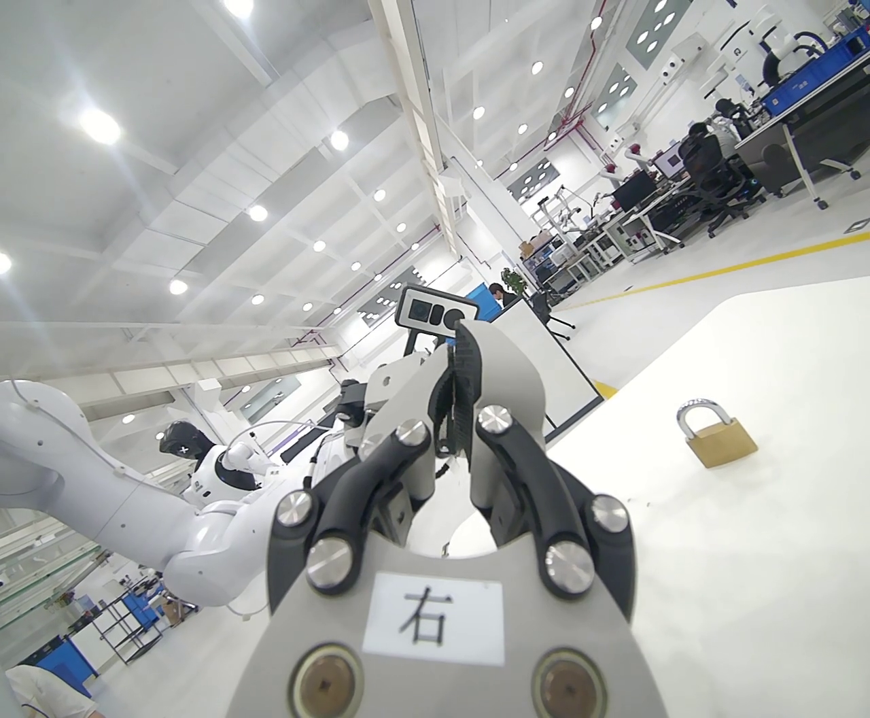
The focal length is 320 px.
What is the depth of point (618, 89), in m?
5.370
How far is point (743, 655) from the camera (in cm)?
14.4
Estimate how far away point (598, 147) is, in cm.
566.3
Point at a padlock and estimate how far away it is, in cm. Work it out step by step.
Position in the image: (723, 442)
Edges: (692, 448), (733, 417)
Size in pixels = sqrt((733 - 692)^2 + (448 - 417)^2) = 51 px
Actual size: about 4.2 cm
Depth = focal length * actual size / size in pixels = 320 * 4.2 / 51 = 26.4 cm
